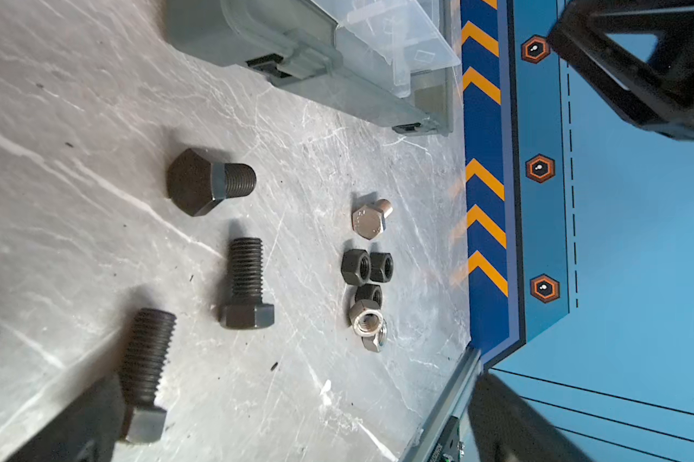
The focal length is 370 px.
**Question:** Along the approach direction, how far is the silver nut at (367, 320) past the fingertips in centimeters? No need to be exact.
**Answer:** 15 centimeters.

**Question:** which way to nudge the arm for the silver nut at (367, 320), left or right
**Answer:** Right.

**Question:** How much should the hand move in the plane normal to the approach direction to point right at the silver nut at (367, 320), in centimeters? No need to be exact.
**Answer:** Right: 6 centimeters, then down: 13 centimeters.

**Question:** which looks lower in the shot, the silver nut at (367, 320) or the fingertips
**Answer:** The fingertips.

